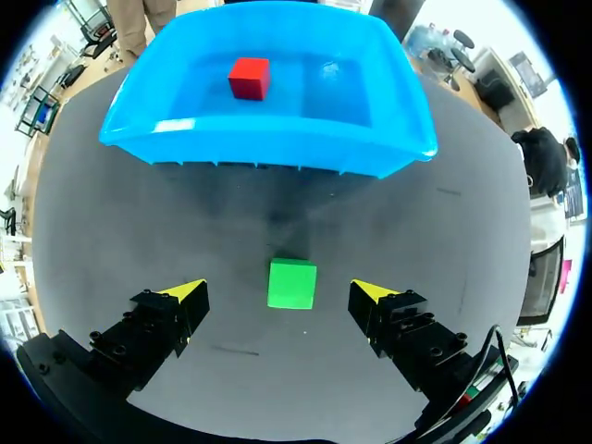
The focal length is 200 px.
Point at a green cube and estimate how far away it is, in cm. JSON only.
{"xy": [291, 282], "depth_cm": 11.8}
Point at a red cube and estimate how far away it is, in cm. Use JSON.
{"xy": [249, 77], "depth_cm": 12.9}
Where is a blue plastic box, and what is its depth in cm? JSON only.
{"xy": [267, 148], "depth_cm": 11.9}
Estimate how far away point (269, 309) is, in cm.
14.2
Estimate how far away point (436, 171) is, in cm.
15.9
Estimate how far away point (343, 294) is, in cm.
14.5
